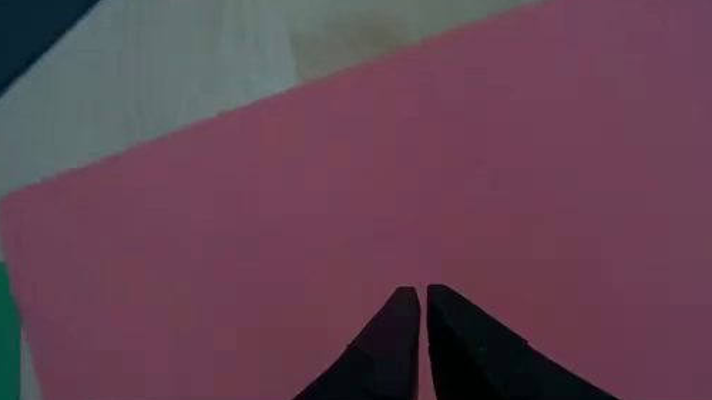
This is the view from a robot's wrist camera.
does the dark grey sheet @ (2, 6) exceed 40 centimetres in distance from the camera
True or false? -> false
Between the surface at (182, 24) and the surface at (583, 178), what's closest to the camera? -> the surface at (583, 178)
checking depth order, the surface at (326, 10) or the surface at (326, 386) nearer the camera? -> the surface at (326, 386)
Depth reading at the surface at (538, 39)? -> around 16.7 centimetres
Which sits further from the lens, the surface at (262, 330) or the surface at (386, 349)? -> the surface at (262, 330)
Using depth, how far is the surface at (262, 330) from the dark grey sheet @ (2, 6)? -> around 17.2 centimetres
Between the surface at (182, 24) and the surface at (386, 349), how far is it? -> around 16.5 centimetres
